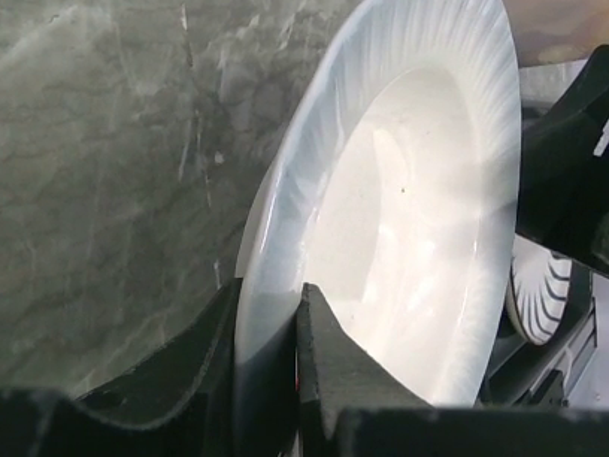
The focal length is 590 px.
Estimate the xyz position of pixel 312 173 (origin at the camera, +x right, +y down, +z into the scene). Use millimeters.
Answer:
(2, -11, 117)

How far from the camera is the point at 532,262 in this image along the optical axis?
537mm

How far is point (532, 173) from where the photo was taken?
0.25m

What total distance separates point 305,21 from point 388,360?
0.557ft

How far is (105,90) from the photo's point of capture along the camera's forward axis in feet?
0.66

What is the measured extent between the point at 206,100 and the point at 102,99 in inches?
1.93

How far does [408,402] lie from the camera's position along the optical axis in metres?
0.08

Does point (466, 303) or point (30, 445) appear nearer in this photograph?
point (30, 445)

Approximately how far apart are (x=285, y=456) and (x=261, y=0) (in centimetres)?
20.7

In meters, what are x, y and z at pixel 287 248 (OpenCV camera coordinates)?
(-0.003, 0.004, 0.114)

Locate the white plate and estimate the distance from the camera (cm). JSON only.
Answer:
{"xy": [423, 191], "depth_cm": 21.5}

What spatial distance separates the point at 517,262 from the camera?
0.50m

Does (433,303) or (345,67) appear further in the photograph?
(433,303)

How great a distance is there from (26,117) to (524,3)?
363mm

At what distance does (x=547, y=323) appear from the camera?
571 millimetres

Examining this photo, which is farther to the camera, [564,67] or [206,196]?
[564,67]

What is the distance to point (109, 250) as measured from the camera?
0.20 metres

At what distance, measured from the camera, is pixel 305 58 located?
28.9 cm
